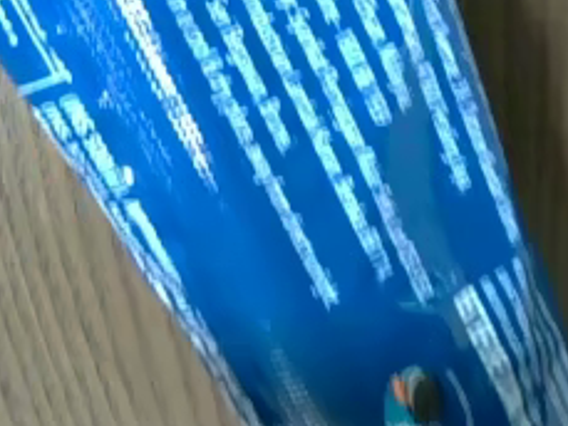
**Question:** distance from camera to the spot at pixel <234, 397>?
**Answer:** 9.8 cm

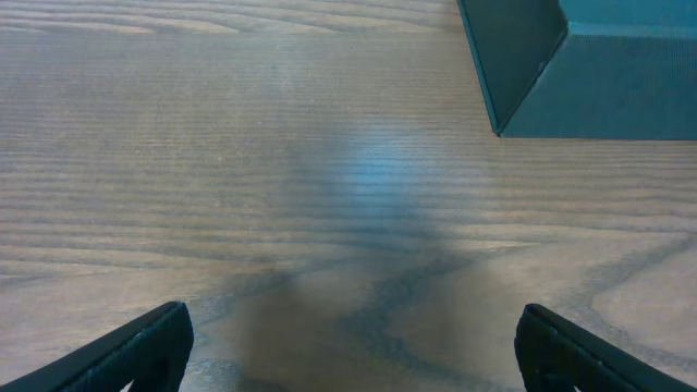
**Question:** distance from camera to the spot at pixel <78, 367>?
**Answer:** 6.0 cm

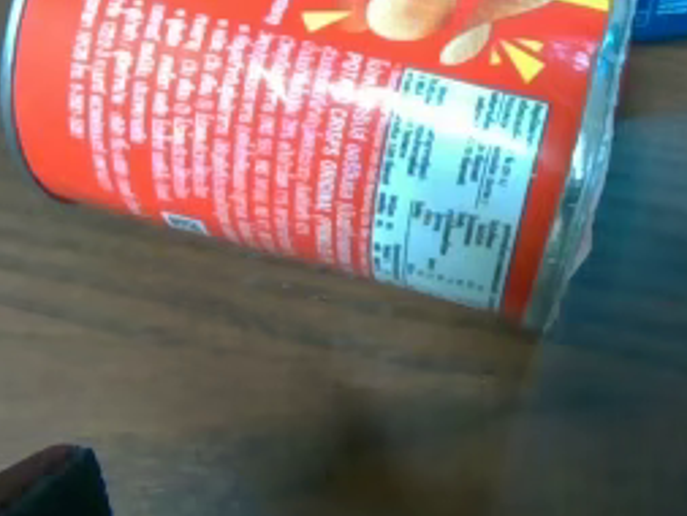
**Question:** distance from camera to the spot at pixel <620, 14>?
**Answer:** 14.2 cm

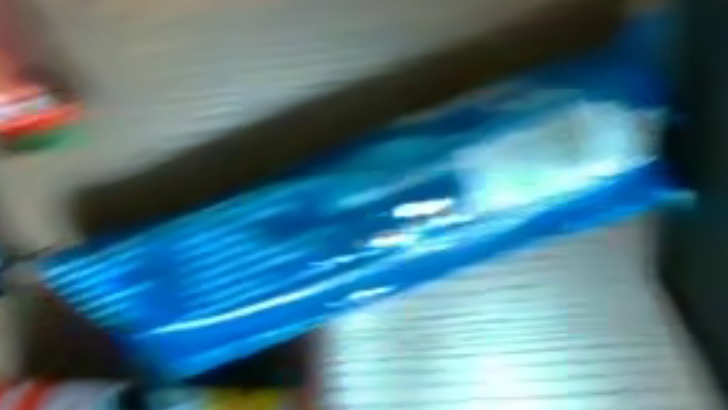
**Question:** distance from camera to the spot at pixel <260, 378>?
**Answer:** 27.8 cm

